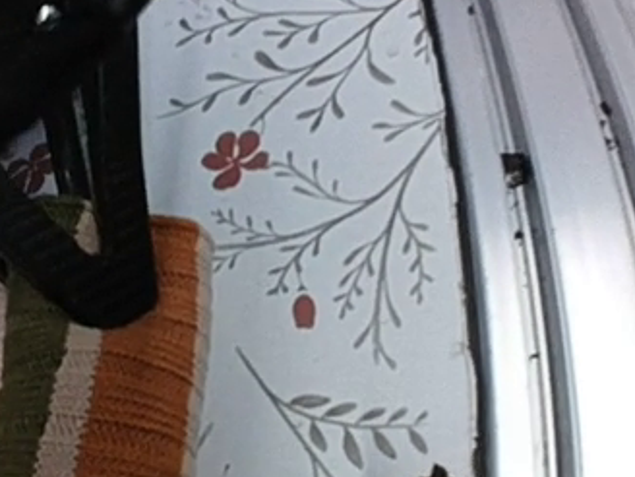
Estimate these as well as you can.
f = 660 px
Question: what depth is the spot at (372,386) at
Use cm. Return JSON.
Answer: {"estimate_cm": 14.2}

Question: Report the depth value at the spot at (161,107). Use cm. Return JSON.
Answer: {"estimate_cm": 18.8}

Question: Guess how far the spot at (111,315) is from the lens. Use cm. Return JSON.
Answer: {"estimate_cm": 12.3}

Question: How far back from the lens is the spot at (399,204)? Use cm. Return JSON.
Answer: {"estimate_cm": 16.3}

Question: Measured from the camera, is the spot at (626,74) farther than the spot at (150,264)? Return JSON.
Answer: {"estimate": true}

